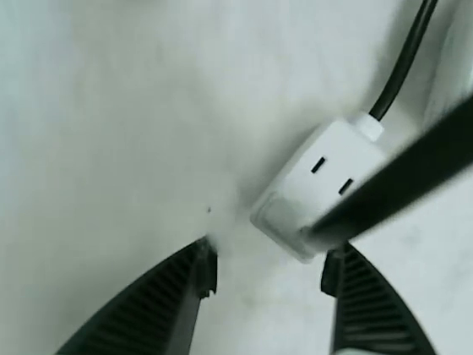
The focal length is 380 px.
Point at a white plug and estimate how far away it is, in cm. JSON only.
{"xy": [339, 155], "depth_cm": 13.8}
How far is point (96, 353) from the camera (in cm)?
8.1
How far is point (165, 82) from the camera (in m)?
0.17
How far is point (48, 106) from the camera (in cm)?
17.6
